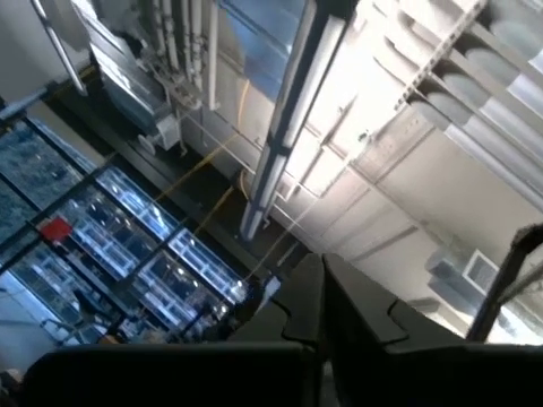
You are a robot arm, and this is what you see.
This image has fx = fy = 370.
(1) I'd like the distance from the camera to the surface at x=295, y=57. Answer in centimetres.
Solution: 186 cm
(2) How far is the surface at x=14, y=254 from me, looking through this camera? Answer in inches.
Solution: 162 in
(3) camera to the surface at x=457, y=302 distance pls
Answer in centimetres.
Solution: 313 cm
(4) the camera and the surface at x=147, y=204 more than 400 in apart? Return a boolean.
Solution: False
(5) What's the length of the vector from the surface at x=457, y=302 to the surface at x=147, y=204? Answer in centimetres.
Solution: 363 cm
